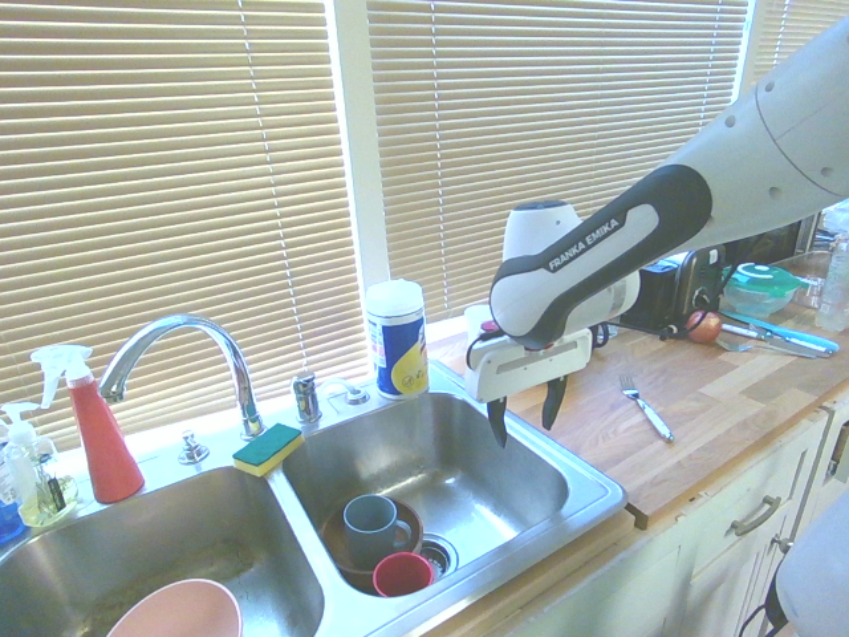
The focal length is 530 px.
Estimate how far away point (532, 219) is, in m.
0.625
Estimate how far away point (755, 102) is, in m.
0.387
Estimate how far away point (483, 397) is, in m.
0.704
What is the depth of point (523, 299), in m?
0.535
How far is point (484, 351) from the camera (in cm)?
68.5
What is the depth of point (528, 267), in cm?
53.0
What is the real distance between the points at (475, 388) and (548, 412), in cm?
16.8
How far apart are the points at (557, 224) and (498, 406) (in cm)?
26.5
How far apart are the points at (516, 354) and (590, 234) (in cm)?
26.7
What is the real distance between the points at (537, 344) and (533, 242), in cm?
14.2
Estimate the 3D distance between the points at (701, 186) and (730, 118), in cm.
5.6
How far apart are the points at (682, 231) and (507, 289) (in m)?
0.182
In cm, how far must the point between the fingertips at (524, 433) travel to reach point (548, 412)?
4.8
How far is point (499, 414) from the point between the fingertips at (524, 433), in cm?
8.2
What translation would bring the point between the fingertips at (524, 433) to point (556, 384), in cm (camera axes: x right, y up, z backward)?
4.2, 7.7, 2.4
